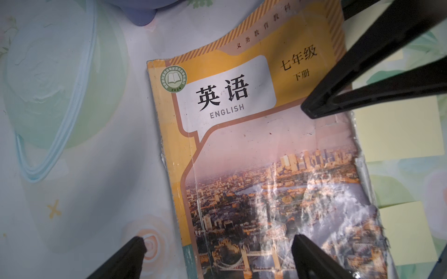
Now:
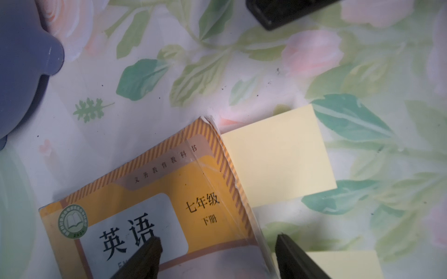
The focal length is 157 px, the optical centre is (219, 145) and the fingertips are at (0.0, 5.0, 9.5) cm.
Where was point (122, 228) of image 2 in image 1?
[219, 86]
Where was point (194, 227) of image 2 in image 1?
[285, 84]
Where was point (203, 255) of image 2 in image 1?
[289, 107]
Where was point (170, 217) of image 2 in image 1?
[264, 76]
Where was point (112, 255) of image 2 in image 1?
[206, 106]
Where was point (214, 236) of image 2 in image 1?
[303, 90]
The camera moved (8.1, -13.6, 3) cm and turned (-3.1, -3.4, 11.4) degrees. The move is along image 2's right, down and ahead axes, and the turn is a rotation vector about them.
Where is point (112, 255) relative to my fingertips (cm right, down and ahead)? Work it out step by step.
Same point in image 1: (206, 106)
Lens distortion: small
Without the rotation = (206, 106) rotated by (3.1, 3.4, -11.4) degrees = (207, 100)
Shift in y = 100 - 255 = -155 px
Pixels from centre = 100 - 145 = -45 px
Depth = (focal length * move down - pixels from centre * move ahead) / shift = (157 * (-13.6) - (-45) * 3) / (-155) = (-2135.2 - (-135)) / (-155) = -2000.2 / (-155) = 12.9 cm
Right of the camera ≈ -8.9 cm
Down from the camera ≈ 8.5 cm
Offset = (right, down, depth) - fingertips = (-8.9, 8.5, 12.9) - (0.0, 5.0, 9.5) = (-8.9, 3.5, 3.4) cm
Between the fingers? no
